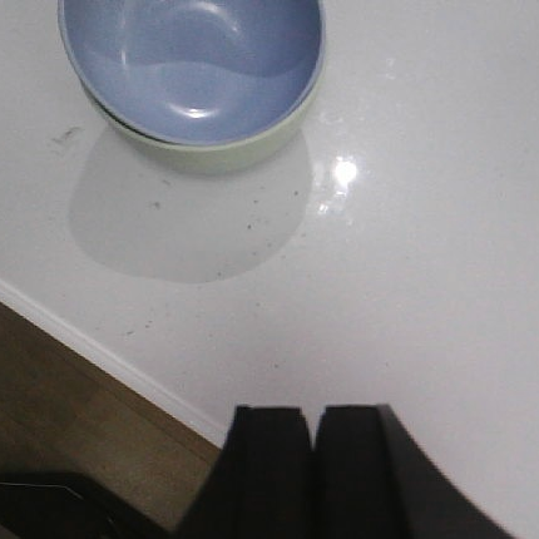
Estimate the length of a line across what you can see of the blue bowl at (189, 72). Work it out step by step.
Actual size ≈ 12.3 cm
Opposite edges: (77, 73), (317, 73)
Size in the image = 317 - 77 = 240 px
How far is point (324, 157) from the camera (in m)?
0.379
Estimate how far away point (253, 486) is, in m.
0.089
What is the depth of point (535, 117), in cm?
39.6
